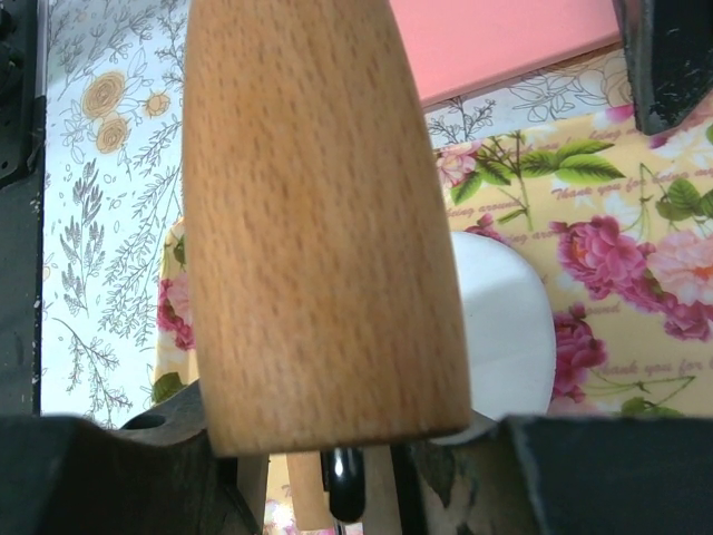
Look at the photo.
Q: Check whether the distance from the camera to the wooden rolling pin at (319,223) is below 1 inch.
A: no
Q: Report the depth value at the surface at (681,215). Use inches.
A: 7.8 inches
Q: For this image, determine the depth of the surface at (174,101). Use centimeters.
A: 30.9 centimeters
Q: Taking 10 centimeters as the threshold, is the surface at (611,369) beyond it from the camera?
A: yes
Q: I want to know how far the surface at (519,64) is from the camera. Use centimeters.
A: 23.3 centimeters
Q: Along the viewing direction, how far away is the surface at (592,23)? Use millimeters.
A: 235 millimeters
